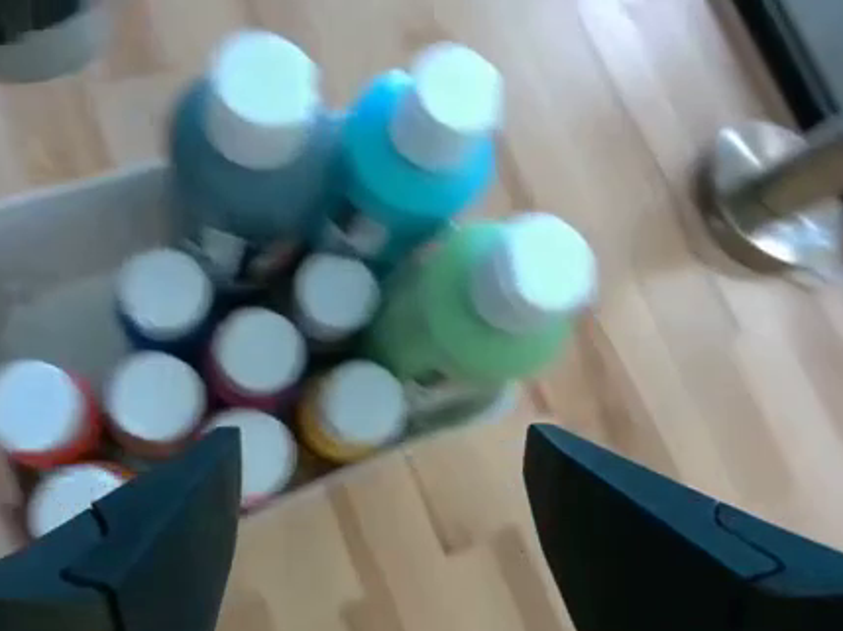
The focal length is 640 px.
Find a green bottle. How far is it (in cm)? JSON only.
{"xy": [492, 287], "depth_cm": 17.2}
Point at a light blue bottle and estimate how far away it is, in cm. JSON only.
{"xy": [427, 114], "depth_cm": 17.2}
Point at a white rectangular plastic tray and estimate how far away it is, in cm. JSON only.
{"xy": [12, 264], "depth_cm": 26.0}
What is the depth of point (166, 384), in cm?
20.0
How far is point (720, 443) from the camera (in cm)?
36.6
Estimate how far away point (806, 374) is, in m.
0.39
